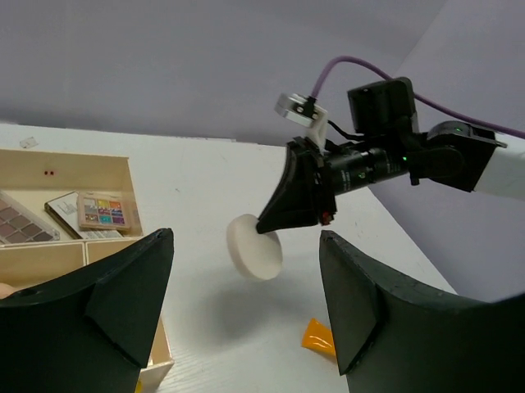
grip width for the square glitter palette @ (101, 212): 67 mm
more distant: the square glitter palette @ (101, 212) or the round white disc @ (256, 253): the square glitter palette
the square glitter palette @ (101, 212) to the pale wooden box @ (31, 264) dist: 125 mm
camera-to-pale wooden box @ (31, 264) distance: 381 mm
